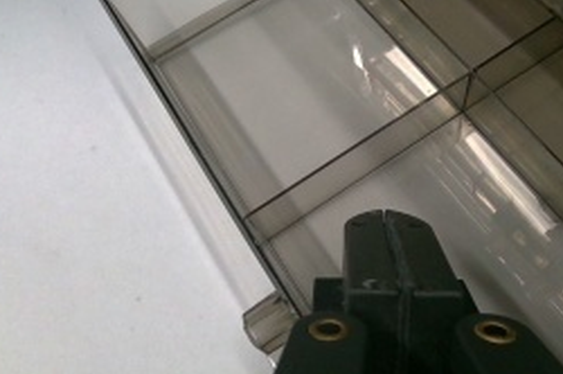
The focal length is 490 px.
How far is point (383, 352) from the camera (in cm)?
7.3
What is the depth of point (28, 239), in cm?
13.7
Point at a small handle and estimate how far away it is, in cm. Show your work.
Position in the image: (266, 321)
Edge pixels: (251, 337), (291, 308)
Apparent span = √((291 - 251)² + (337 - 308)²) = 49 px
Actual span ≈ 1.2 cm
Depth = focal length · actual span / apparent span = 490 · 1.2 / 49 = 12.0 cm
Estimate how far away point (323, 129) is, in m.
0.141
